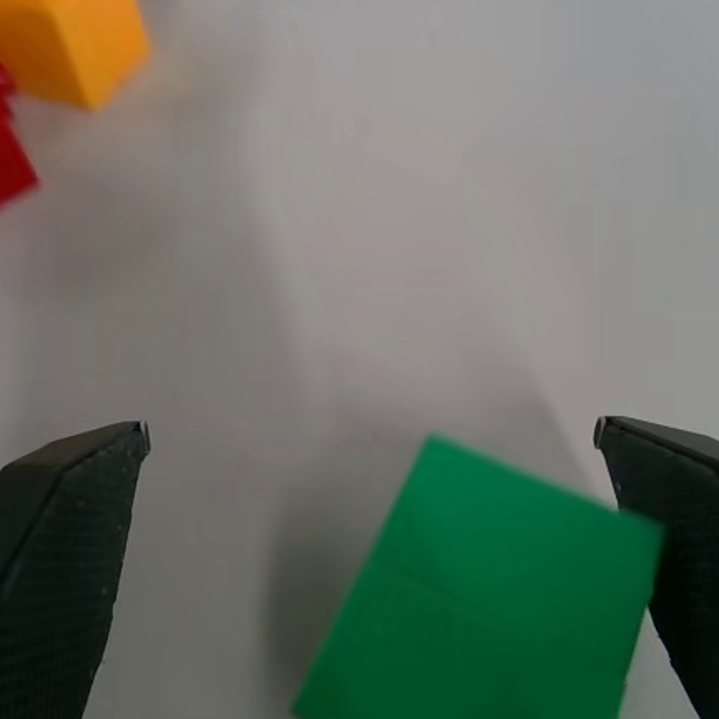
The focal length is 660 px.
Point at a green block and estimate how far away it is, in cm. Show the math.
Pixel: (471, 666)
Edges: (348, 597), (620, 705)
Size in pixels = sqrt((620 - 348)^2 + (705 - 597)^2) = 293 px
Physical size ≈ 3.3 cm
Depth = focal length * physical size / size in pixels = 660 * 3.3 / 293 = 7.4 cm
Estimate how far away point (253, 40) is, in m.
0.193
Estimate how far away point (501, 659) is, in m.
0.075
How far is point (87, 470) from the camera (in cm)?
7.9
